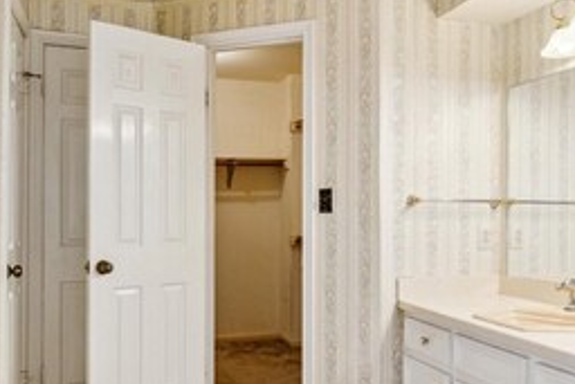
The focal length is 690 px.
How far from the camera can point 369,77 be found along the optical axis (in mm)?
3071

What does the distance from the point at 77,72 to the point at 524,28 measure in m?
2.20

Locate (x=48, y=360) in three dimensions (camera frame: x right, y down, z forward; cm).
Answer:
(-119, 85, 356)

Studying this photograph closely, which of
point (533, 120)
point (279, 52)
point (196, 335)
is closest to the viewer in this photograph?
point (533, 120)

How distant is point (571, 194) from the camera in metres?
2.66

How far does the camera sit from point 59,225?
3.58 m

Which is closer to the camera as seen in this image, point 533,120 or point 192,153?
point 533,120

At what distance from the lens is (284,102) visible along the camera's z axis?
606cm

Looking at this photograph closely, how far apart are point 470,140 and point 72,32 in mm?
2060

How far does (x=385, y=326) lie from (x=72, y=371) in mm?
1665

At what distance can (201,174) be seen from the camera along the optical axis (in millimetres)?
3529

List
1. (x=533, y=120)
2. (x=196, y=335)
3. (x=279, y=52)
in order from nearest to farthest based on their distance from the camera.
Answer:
(x=533, y=120) → (x=196, y=335) → (x=279, y=52)

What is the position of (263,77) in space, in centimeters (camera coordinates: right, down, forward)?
(-18, -97, 596)

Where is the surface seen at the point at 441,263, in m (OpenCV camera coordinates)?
(0.71, 0.33, 3.07)

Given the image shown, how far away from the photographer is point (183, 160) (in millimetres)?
3457

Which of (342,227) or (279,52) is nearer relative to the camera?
(342,227)

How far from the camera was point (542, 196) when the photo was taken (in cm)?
284

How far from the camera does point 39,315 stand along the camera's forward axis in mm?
3539

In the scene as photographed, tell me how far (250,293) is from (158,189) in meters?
3.01

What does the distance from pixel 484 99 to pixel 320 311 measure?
125 centimetres

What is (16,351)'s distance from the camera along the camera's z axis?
11.3ft

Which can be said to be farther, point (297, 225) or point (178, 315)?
point (297, 225)

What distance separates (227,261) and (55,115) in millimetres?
2897
